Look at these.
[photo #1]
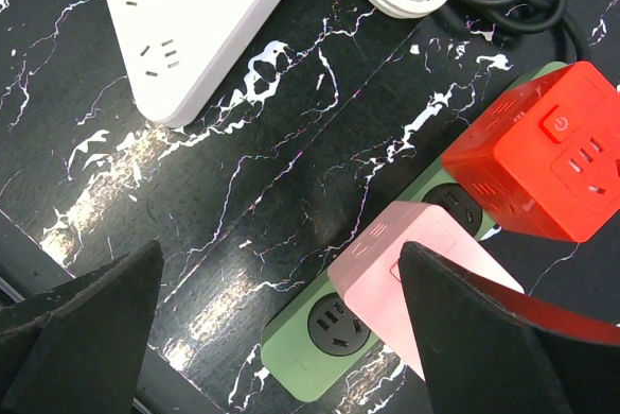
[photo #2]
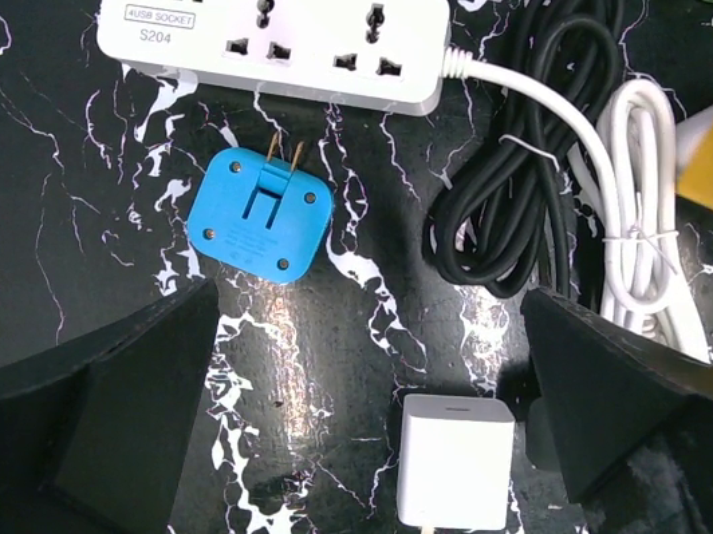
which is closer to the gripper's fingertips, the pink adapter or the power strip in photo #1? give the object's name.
The pink adapter.
